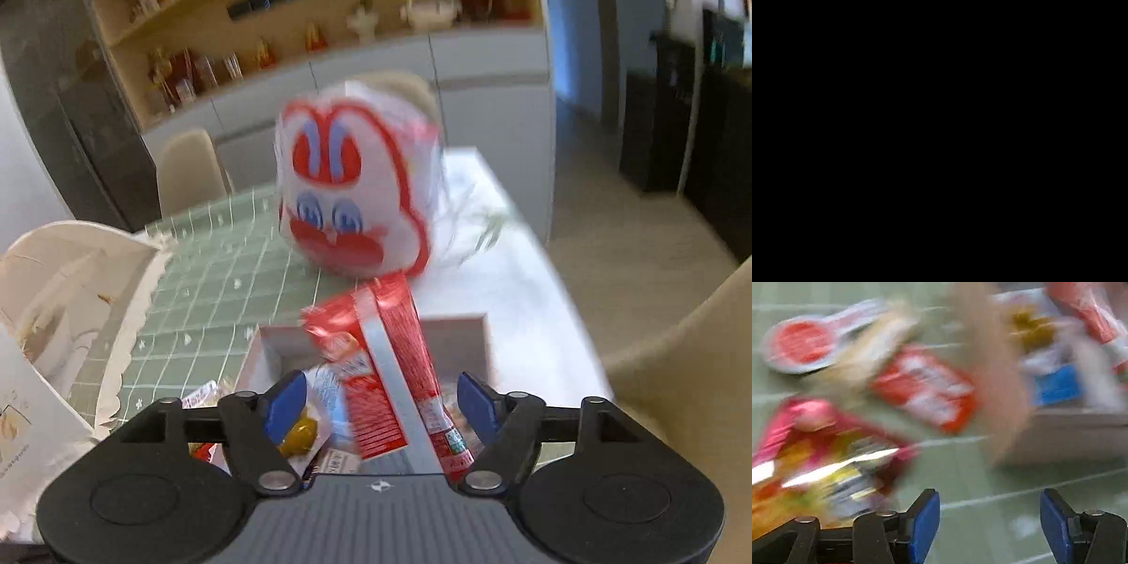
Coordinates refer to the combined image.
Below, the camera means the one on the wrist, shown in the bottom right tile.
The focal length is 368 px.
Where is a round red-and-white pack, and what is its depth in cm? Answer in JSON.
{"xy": [811, 340], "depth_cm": 25.6}
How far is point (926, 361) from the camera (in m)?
0.29
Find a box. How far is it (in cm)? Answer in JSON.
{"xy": [1110, 428], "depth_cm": 25.7}
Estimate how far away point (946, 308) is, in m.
0.35
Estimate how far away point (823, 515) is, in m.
0.19
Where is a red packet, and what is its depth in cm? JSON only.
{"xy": [928, 393], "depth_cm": 27.7}
